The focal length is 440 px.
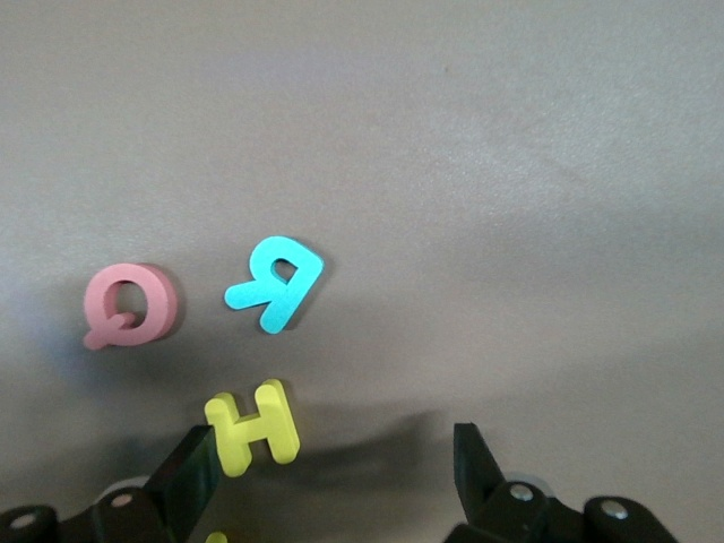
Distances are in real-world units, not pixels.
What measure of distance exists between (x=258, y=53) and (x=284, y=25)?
1.5 cm

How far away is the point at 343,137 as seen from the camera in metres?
0.167

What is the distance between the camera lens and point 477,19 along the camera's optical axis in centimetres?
16.4

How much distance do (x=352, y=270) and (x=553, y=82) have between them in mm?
105

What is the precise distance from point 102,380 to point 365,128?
145 mm

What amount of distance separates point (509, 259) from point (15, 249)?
195 mm

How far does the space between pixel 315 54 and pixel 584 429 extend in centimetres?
17.9

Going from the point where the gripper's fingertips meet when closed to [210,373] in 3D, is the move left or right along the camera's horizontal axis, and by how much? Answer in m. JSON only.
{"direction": "left", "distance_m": 0.050}

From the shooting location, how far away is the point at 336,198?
169mm

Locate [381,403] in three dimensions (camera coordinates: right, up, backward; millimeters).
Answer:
(7, -51, -172)

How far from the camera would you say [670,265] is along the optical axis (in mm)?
167

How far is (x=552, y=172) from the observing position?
0.545 ft

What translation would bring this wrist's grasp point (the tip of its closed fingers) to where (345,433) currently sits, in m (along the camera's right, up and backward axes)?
(0.003, -0.004, -0.010)

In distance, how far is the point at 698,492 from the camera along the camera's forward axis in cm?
17.1

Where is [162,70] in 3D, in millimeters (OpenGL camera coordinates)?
(-78, 78, -168)

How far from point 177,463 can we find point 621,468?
0.537ft

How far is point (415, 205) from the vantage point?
16.8 centimetres

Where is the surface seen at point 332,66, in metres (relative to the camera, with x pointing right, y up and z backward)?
(-0.012, 0.079, -0.166)

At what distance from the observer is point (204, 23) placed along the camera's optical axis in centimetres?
16.7

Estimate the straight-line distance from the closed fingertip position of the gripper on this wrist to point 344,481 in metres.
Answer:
0.026

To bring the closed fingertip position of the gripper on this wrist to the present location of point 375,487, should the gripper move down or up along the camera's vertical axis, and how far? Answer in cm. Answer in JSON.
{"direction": "down", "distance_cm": 2.6}

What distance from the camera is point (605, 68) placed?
0.537 feet
